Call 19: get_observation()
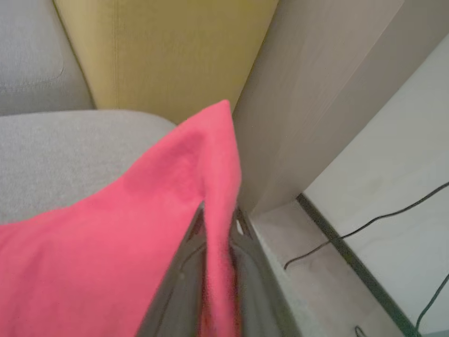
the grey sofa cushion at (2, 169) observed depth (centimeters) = 20.6
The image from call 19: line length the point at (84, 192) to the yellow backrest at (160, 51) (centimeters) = 26.1
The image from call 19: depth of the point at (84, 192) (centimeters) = 21.8
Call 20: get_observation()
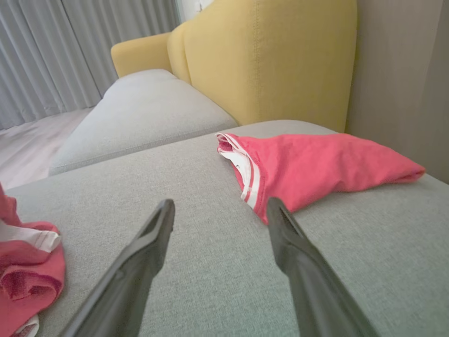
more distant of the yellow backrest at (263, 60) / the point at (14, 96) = point at (14, 96)
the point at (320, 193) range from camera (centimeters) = 24.4
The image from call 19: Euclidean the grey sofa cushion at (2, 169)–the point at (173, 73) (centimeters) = 28.7
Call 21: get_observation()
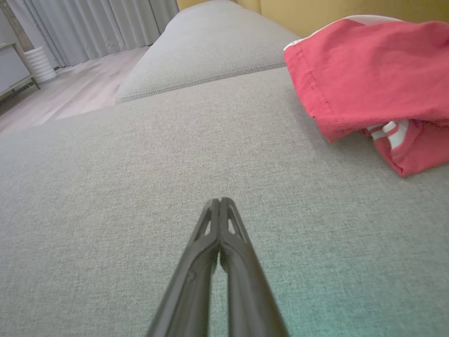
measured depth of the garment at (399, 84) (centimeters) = 18.0
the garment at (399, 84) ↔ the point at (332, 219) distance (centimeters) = 11.9
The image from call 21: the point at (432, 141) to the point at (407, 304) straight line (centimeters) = 12.1
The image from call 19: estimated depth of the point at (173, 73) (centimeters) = 40.7
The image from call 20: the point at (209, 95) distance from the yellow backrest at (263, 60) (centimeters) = 54.2
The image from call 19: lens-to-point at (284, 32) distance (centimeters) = 46.2
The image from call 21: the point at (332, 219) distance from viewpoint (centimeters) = 15.2
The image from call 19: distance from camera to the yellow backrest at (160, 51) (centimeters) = 37.3
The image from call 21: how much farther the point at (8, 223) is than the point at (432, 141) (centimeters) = 2.7
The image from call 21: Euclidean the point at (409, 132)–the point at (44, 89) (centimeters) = 327.3
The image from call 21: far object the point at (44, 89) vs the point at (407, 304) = point at (44, 89)
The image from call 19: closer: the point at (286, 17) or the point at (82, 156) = point at (82, 156)
